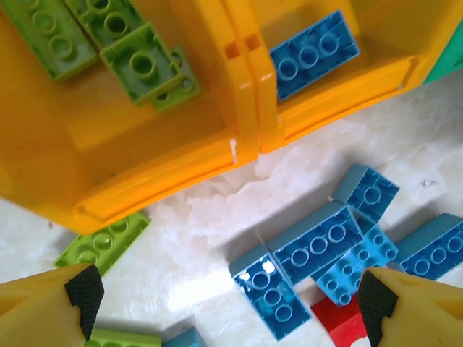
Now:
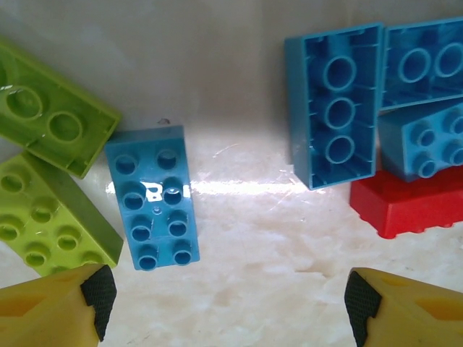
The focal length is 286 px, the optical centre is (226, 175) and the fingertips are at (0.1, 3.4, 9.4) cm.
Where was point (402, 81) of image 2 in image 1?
[298, 266]
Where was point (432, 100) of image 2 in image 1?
[321, 267]
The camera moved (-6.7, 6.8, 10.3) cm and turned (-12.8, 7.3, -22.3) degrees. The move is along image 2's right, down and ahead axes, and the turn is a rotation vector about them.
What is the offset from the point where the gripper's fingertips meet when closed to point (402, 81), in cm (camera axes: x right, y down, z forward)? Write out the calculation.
In image 1: (298, 266)
Lens distortion: small
Without the rotation = (298, 266) rotated by (12.8, -7.3, 22.3) degrees = (233, 212)
Shift in x = 233 - 402 = -169 px
Pixels from centre = 233 - 226 = 7 px
Depth = (focal length * move right - pixels from centre * move ahead) / shift = (286 * (-6.7) - 7 * 10.3) / (-169) = (-1916.2 - 72.1) / (-169) = -1988.3 / (-169) = 11.8 cm
Right of the camera ≈ 7.4 cm
Down from the camera ≈ -4.0 cm
Offset = (right, down, depth) - fingertips = (7.4, -4.0, 11.8) - (0.1, 3.4, 9.4) = (7.3, -7.4, 2.4) cm
Would closing now pinch that exact spot? no
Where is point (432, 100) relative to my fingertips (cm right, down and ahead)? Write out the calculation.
In image 1: (321, 267)
Lens distortion: small
Without the rotation = (321, 267) rotated by (12.8, -7.3, 22.3) degrees = (252, 220)
Shift in x = 252 - 432 = -180 px
Pixels from centre = 252 - 226 = 26 px
Depth = (focal length * move right - pixels from centre * move ahead) / shift = (286 * (-6.7) - 26 * 10.3) / (-180) = (-1916.2 - 267.8) / (-180) = -2184 / (-180) = 12.1 cm
Right of the camera = (x - centre x) * depth / focal length = (432 - 226) * 12.1 / 286 = 8.7 cm
Down from the camera = (y - centre y) * depth / focal length = (100 - 175) * 12.1 / 286 = -3.2 cm
Offset = (right, down, depth) - fingertips = (8.7, -3.2, 12.1) - (0.1, 3.4, 9.4) = (8.6, -6.6, 2.7) cm
Would closing now pinch that exact spot? no
